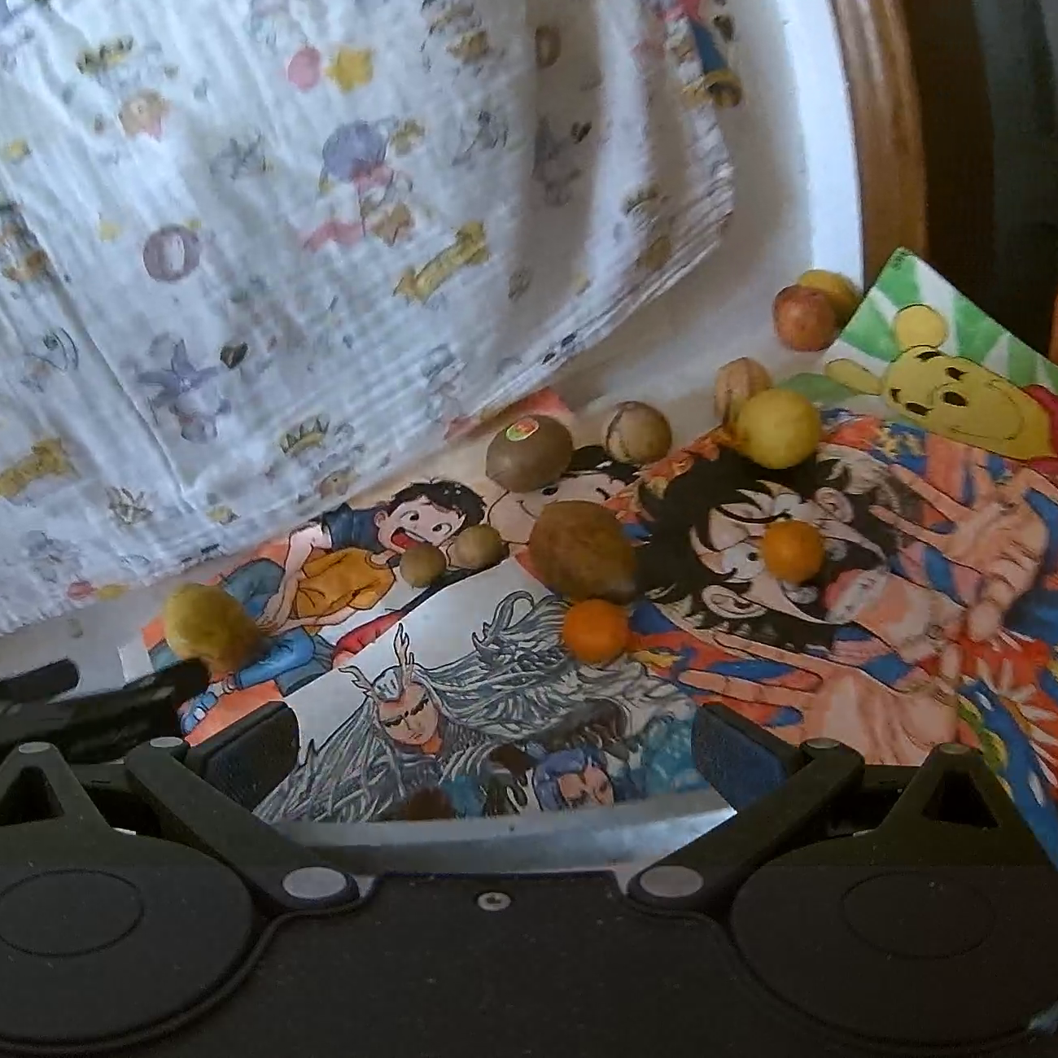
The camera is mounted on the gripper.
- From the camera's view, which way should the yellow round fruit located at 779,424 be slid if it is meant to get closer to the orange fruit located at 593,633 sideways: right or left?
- Left
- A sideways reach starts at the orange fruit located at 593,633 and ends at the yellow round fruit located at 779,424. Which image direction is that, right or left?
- Right
